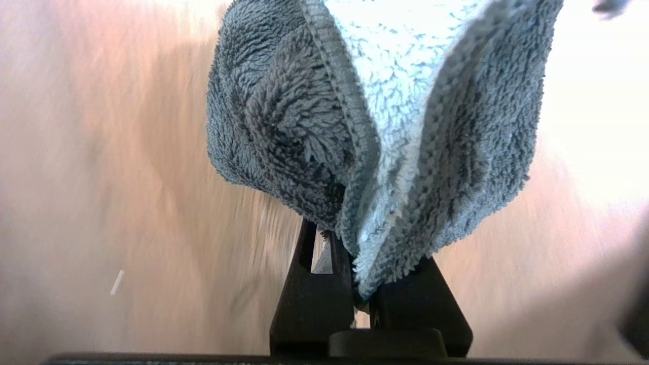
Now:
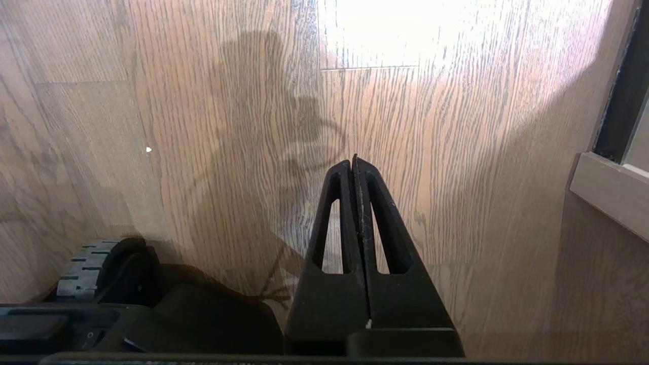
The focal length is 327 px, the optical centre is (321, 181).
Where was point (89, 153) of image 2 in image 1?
[48, 281]
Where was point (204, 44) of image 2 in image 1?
[188, 189]
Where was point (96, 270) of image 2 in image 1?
out of view
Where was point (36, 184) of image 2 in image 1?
out of view
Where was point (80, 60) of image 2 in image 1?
[43, 191]
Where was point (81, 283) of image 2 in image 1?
out of view
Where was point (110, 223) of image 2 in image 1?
[69, 348]
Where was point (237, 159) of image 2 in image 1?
[218, 301]
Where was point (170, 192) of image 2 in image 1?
[140, 325]
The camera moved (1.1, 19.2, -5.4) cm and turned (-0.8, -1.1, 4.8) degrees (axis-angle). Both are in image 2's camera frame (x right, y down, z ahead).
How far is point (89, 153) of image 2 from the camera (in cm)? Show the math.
Match in image 1: (48, 281)
Lens distortion: small
Corrected for the turn = (48, 281) rotated by (0.8, 1.1, -4.8) degrees = (69, 296)
Disparity in y = 296 - 153 = 143 px
Pixels from centre = 296 - 181 = 115 px
Depth = (focal length × move down - pixels from centre × move ahead) / disparity = (327 × 19.2 - 115 × (-5.4)) / 143 = (6278.4 - (-621)) / 143 = 6899.4 / 143 = 48.2 cm
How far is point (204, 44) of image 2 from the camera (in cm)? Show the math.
Match in image 1: (188, 189)
Lens distortion: small
Corrected for the turn = (188, 189) rotated by (0.8, 1.1, -4.8) degrees = (196, 195)
Disparity in y = 195 - 44 = 151 px
Pixels from centre = 195 - 181 = 14 px
Depth = (focal length × move down - pixels from centre × move ahead) / disparity = (327 × 19.2 - 14 × (-5.4)) / 151 = (6278.4 - (-75.6)) / 151 = 6354 / 151 = 42.1 cm
